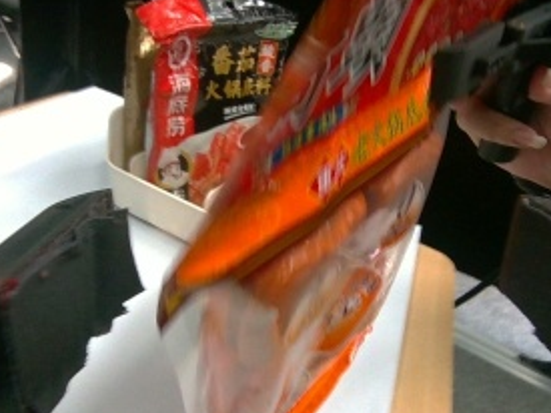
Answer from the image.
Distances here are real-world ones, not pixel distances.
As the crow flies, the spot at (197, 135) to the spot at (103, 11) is 44 inches.
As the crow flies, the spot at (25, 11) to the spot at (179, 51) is 47 inches.
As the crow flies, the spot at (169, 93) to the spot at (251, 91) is 3 inches.
